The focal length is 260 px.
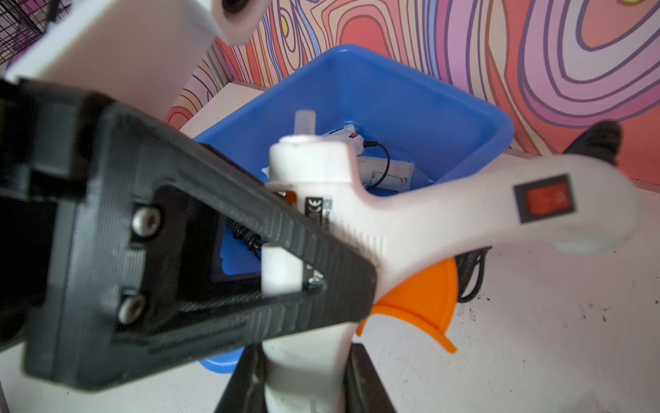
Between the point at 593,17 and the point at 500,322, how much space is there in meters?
0.338

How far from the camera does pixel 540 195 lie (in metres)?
0.083

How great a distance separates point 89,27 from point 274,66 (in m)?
0.634

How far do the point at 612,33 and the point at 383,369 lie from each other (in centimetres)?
43.9

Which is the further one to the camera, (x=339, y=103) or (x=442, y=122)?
(x=339, y=103)

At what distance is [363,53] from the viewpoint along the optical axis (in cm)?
42.2

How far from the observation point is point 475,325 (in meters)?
0.308

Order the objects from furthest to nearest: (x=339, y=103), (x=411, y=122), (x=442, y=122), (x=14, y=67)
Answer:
1. (x=339, y=103)
2. (x=411, y=122)
3. (x=442, y=122)
4. (x=14, y=67)

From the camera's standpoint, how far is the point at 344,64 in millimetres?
454

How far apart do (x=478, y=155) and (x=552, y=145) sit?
23.2 centimetres

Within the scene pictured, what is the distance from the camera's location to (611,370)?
272mm

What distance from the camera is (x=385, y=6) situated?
1.374ft

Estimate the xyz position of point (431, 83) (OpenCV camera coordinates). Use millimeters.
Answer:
(132, -151, 353)

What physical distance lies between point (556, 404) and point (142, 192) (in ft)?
1.248

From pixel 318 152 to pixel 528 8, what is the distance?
0.410 m

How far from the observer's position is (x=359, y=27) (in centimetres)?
46.2

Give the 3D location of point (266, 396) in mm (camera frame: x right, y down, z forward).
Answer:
(-21, 58, 81)

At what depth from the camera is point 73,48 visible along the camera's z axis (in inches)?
2.47

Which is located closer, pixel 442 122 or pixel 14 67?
pixel 14 67

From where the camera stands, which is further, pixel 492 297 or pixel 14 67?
pixel 492 297

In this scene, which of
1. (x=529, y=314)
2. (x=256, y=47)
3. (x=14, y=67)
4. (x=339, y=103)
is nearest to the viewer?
(x=14, y=67)

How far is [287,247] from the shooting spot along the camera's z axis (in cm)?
6.8

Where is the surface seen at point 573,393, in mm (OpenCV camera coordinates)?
(236, 170, 266)
